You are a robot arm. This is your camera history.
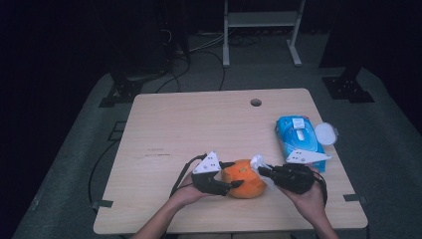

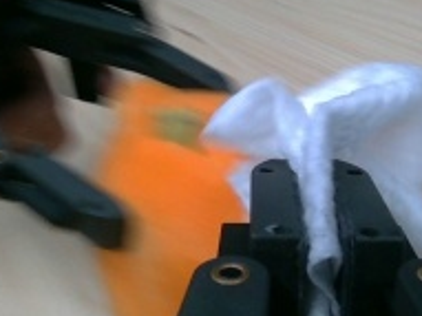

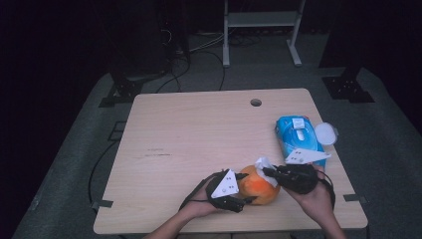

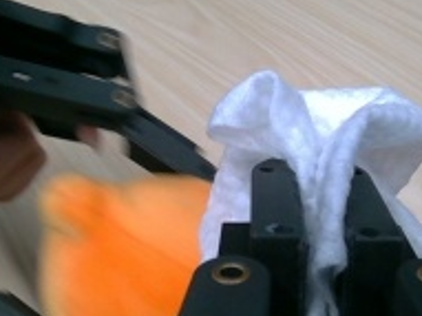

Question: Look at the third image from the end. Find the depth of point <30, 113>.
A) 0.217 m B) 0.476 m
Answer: A) 0.217 m

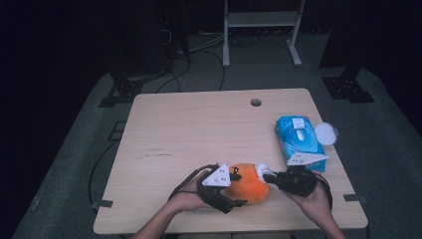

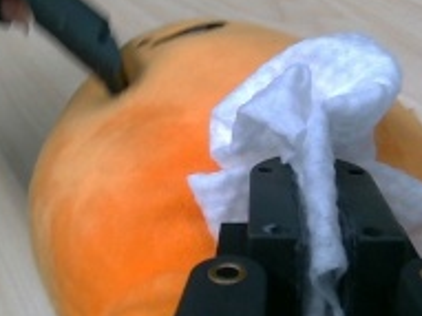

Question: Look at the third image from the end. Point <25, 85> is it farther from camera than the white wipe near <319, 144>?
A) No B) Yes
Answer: B) Yes

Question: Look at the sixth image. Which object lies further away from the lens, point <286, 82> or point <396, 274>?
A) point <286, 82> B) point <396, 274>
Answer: A) point <286, 82>

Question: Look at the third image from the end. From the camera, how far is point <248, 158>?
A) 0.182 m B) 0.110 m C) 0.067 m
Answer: B) 0.110 m

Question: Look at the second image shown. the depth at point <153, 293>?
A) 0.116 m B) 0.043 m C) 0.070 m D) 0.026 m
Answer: A) 0.116 m

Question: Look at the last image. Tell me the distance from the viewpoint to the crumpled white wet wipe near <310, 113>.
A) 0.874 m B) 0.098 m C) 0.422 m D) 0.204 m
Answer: B) 0.098 m

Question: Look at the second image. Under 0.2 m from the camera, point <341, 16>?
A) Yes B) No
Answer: B) No

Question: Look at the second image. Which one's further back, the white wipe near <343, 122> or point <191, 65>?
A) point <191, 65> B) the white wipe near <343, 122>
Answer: A) point <191, 65>

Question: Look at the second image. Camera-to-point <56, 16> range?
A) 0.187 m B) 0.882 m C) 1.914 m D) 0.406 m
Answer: A) 0.187 m

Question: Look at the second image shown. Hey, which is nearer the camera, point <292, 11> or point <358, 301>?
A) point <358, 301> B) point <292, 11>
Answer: A) point <358, 301>

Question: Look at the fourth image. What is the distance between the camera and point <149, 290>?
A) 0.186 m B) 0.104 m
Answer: B) 0.104 m

